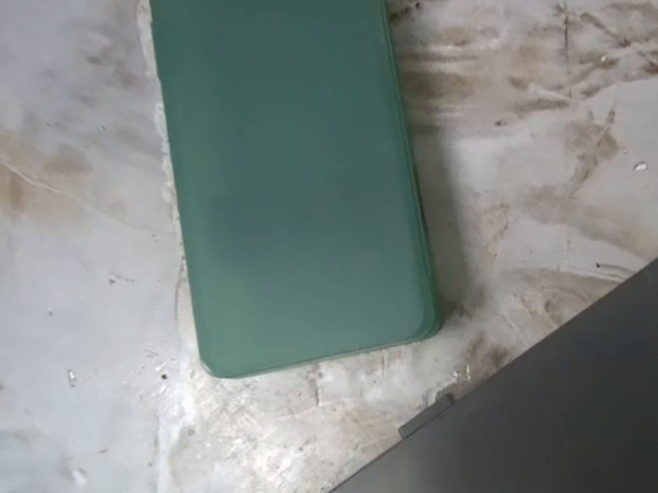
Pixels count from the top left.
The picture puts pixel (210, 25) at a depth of 204 millimeters.
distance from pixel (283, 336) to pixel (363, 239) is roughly 35 millimeters
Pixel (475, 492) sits 147 millimeters from the camera.
